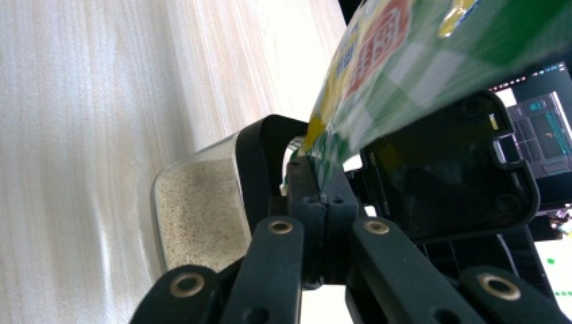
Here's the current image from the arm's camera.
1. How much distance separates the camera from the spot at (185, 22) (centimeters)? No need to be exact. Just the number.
22
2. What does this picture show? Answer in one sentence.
A black gripper is at a green and white checked packet above a clear, black-rimmed container holding a beige, grainy substance.
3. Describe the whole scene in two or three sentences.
Your black gripper reaches over a pale wood-grain surface, with a green, white and yellow packet at its fingers. Below is a clear container with a black rim and an open black lid, partly filled with something beige and grainy. Screens are partly visible at the right edge.
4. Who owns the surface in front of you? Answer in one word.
Unknown
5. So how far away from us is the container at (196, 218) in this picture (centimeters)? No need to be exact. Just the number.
14
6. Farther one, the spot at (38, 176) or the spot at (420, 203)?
spot at (420, 203)
